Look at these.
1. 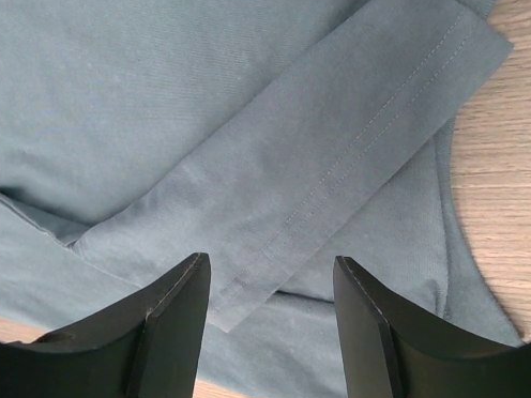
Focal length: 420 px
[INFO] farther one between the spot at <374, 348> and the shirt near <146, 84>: shirt near <146, 84>
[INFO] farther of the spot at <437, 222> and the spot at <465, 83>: spot at <437, 222>
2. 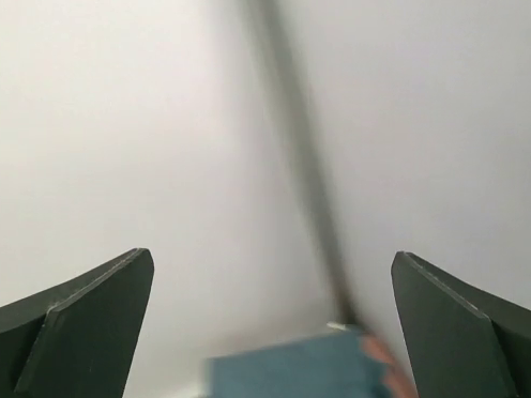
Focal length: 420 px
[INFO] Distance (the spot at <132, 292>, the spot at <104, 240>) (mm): 349
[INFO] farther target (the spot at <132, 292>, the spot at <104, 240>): spot at <104, 240>
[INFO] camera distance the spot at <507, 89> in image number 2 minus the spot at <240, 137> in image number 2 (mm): -244
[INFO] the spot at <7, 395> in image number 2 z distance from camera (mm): 73
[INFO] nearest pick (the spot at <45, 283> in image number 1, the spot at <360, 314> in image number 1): spot at <360, 314> in image number 1
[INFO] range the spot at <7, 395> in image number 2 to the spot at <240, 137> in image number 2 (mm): 382
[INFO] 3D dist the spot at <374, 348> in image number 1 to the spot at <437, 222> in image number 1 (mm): 113
